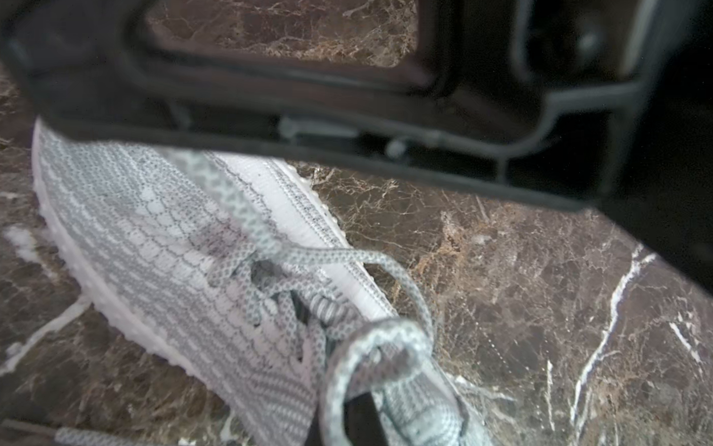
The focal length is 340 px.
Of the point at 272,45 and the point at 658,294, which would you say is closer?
the point at 272,45

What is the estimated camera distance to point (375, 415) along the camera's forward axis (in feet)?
0.270

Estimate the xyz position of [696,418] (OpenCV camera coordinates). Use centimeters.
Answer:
(25.8, 13.8, 27.4)

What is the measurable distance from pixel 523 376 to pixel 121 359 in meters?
0.219

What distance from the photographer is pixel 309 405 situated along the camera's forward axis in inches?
4.43

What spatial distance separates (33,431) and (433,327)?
18.0 cm

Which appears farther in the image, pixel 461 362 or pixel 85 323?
pixel 461 362

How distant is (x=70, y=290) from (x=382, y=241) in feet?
0.486

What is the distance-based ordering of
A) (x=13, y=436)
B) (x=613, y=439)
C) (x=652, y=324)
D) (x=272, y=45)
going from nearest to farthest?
(x=13, y=436), (x=272, y=45), (x=613, y=439), (x=652, y=324)

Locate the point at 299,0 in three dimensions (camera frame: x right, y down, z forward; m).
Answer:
(-0.038, -0.138, 0.217)

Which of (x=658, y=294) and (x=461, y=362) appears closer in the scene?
(x=461, y=362)

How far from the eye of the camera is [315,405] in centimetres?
11.2

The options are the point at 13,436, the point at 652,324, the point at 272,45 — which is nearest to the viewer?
the point at 13,436

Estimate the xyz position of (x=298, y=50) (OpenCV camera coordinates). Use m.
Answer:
(-0.037, -0.101, 0.208)

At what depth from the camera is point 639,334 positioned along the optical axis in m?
0.270

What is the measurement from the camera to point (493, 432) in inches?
7.95

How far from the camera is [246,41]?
7.70 inches

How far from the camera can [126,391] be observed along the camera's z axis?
13.9 centimetres

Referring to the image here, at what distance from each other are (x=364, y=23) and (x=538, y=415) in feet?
0.869

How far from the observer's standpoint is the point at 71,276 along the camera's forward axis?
0.457 feet

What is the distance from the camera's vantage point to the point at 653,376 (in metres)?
0.266

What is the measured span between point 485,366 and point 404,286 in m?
0.069

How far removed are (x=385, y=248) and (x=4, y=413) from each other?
17.3cm
